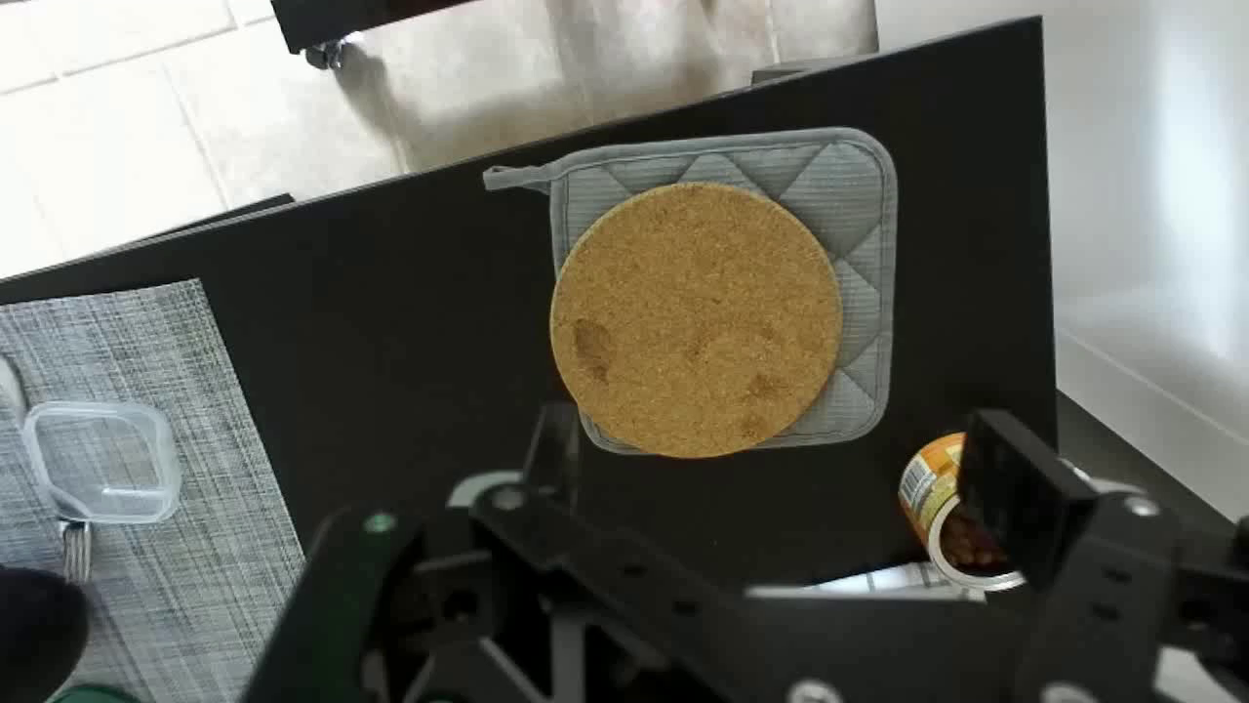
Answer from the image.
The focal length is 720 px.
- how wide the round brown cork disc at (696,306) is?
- Approx. 181mm.
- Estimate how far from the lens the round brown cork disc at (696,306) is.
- Approx. 442mm.
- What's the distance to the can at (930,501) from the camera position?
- Approx. 459mm.
